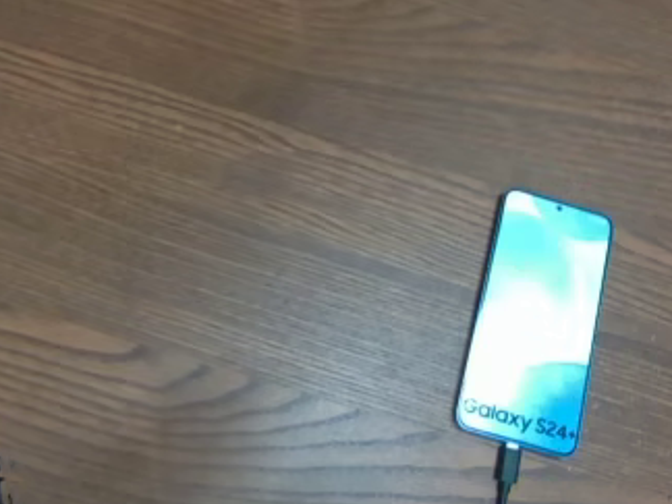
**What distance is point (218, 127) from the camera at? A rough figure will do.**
Roughly 44 centimetres from the viewpoint.

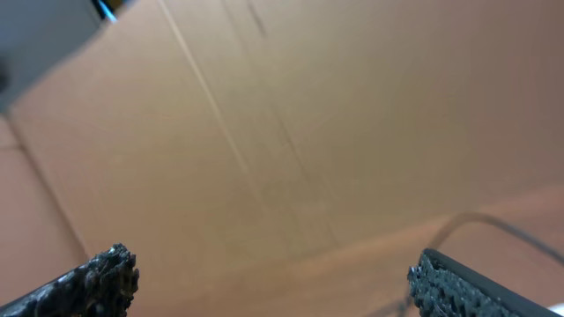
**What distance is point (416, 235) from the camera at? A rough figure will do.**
Roughly 59 centimetres from the viewpoint.

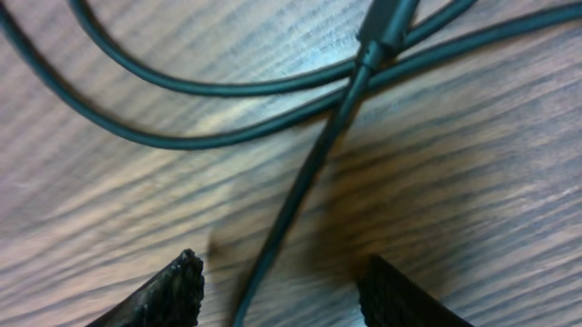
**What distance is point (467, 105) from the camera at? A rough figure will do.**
Roughly 9 centimetres from the viewpoint.

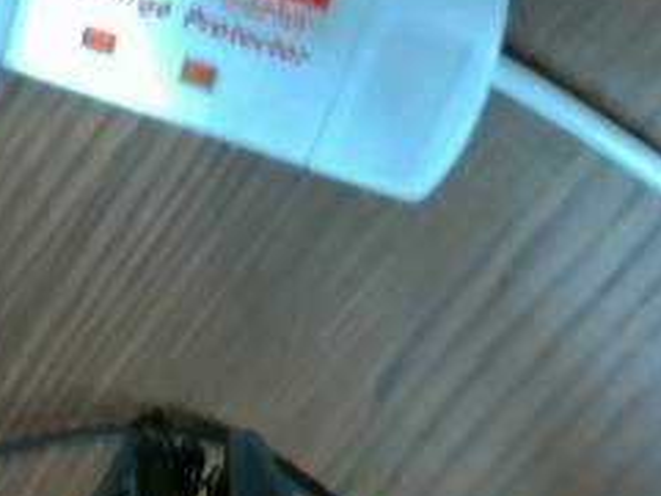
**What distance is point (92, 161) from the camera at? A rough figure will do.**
Roughly 22 centimetres from the viewpoint.

